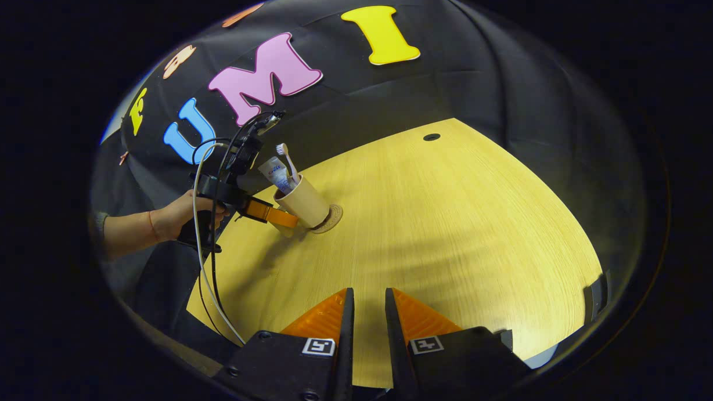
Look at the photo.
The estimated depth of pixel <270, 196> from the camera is 731 mm.
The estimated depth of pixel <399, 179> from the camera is 411 mm.
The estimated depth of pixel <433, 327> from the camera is 76 mm.
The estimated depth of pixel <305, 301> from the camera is 255 mm.
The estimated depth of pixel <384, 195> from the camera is 391 mm.
